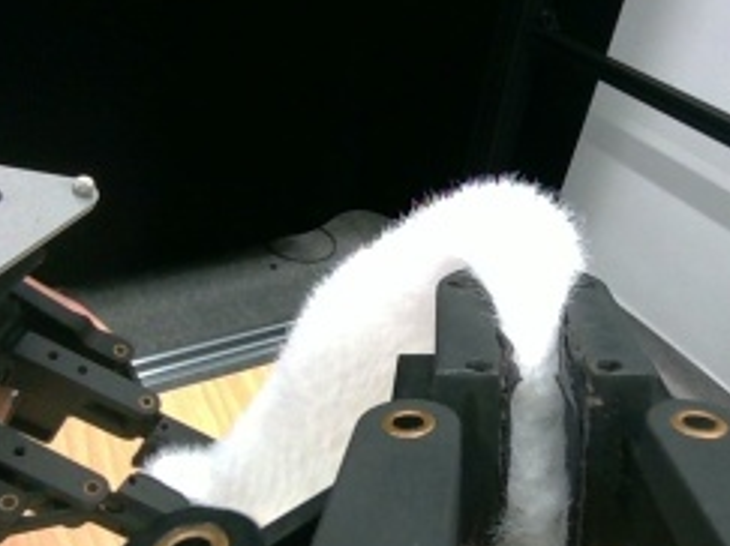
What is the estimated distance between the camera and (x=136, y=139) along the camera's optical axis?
1434 millimetres

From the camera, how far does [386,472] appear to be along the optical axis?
6.3 cm

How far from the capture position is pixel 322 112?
1.57 meters

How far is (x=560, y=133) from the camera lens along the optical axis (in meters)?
1.38

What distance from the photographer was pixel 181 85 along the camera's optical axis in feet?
4.57

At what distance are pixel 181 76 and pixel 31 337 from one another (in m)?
1.24

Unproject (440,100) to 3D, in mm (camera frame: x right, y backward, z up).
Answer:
(194, -1630, 433)

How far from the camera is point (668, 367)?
58.47 inches

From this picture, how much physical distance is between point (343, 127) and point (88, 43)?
57.1 centimetres

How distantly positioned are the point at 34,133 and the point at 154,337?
19.33 inches

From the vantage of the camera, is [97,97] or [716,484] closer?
[716,484]

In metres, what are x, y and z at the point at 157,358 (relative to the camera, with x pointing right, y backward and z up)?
(-0.444, -1.503, -0.188)

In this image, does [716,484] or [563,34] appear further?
[563,34]

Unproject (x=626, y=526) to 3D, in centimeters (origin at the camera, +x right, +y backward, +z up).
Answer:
(3.3, -7.8, -3.2)

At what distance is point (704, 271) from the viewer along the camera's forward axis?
1.37m

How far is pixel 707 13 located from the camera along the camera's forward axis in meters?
1.22

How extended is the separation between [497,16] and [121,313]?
3.630 ft

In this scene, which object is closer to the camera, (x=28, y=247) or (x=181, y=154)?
(x=28, y=247)

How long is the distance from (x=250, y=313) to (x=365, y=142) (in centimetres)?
51.2

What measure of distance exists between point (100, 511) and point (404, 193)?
5.340ft

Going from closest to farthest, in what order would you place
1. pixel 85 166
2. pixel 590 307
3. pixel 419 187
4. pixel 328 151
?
pixel 590 307, pixel 85 166, pixel 328 151, pixel 419 187

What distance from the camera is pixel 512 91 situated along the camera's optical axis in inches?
54.18

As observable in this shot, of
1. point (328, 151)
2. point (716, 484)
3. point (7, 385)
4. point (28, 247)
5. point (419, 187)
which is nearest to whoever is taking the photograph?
point (716, 484)
